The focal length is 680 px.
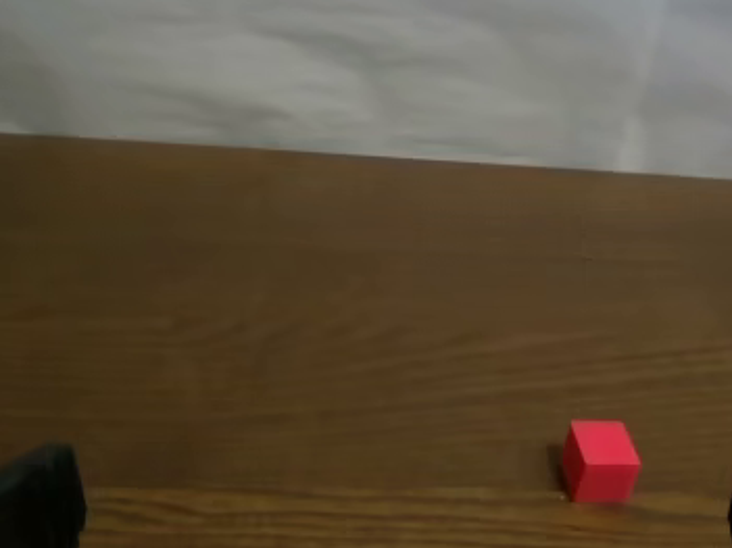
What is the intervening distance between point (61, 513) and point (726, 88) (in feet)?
2.174

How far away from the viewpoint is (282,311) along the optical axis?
0.426 meters

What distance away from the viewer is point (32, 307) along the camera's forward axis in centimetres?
41.3

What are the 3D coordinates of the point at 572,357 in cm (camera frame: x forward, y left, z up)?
(40.4, -12.5, -5.0)

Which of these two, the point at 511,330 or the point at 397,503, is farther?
the point at 511,330

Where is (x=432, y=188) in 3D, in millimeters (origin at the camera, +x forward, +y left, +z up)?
(589, -59, 75)

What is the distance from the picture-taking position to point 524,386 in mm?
380

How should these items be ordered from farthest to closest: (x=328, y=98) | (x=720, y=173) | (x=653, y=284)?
(x=720, y=173)
(x=328, y=98)
(x=653, y=284)

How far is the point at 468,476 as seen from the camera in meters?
0.324

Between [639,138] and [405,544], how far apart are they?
1.591 feet

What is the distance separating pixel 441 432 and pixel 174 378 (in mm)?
145

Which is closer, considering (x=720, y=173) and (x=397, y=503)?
(x=397, y=503)

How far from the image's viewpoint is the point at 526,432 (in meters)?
0.350

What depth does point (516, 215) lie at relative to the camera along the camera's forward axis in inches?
21.91

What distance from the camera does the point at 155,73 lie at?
0.596 metres

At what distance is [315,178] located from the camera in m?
0.593

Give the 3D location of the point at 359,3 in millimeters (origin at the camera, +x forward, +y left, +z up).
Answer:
(565, 5, 231)

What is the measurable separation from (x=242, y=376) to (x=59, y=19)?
38.5 cm

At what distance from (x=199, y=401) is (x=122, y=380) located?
0.045 m

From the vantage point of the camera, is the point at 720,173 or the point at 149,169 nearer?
the point at 149,169

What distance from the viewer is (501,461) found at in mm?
333

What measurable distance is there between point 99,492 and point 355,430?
0.393 feet

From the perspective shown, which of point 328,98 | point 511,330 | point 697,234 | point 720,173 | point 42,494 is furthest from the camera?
point 720,173
